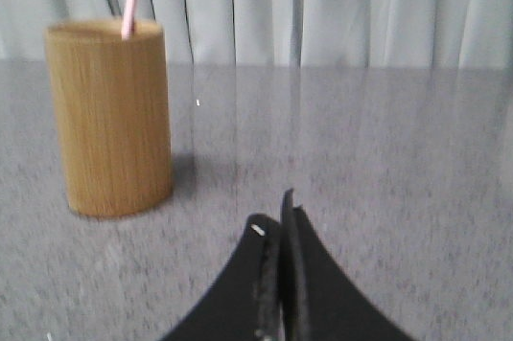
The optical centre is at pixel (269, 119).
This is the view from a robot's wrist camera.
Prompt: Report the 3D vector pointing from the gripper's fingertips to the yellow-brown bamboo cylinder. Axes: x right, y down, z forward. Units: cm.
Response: -10.9, -5.6, 19.7

